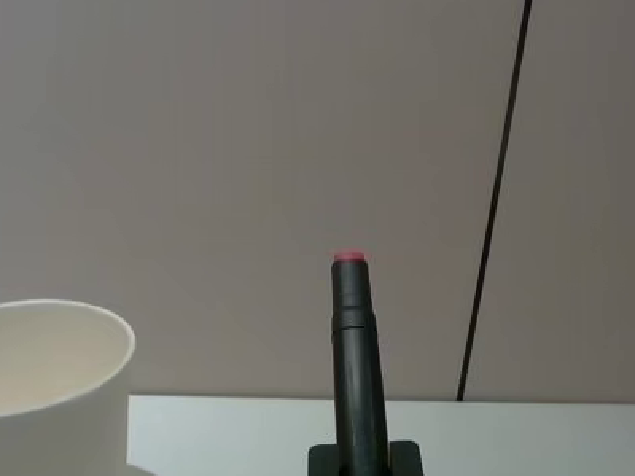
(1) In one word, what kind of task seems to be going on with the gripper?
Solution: Placing
(2) Could you estimate how far the plain white paper cup at 19,457 is from the camera? Give it in cm.
Solution: 22.8
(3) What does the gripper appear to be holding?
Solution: A dark pen or marker with a red tip
(4) Which one is farther, camera-wise: point 444,265 or point 23,436?
Solution: point 444,265
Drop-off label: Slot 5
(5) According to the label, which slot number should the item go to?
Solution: The item should go to slot 5.
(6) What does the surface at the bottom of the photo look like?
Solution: It is a plain, smooth white surface in front of a greyish-beige panel.
